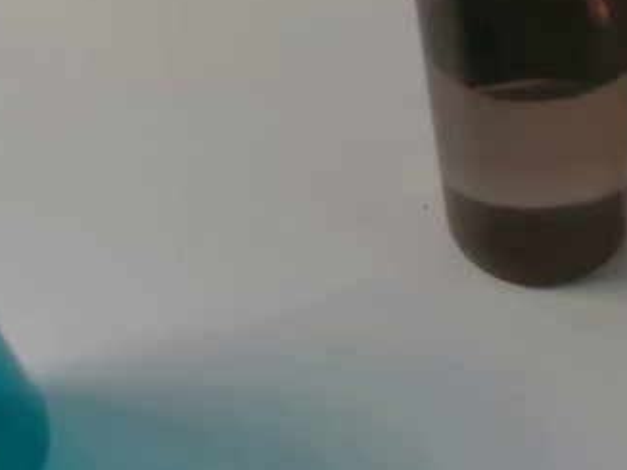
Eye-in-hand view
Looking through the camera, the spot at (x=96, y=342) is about 39.8cm away.
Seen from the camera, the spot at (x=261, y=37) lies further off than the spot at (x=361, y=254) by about 6.1cm.
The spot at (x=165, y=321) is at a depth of 40.0cm.
